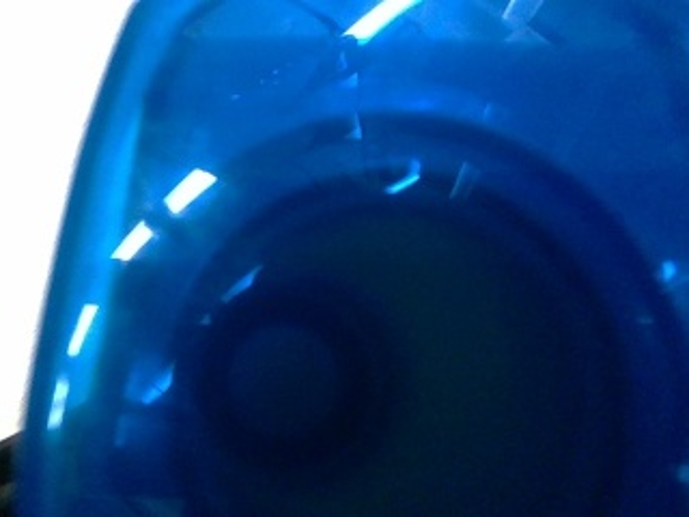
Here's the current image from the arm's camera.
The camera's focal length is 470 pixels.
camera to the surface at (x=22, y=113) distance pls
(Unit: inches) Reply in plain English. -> Somewhere near 8 inches.
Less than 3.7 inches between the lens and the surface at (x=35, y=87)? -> Nope
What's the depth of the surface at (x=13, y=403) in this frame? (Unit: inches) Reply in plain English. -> Depth: 7 inches.
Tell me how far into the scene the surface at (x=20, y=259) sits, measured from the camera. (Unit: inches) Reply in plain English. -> The surface at (x=20, y=259) sits about 7 inches away.
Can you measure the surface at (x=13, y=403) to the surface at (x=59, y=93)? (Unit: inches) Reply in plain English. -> About 5 inches apart.
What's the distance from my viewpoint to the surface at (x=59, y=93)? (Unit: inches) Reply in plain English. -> Somewhere near 8 inches.
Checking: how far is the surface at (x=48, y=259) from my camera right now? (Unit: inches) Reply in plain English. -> It's about 7 inches away.
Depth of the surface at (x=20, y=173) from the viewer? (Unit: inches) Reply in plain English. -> Depth: 8 inches.
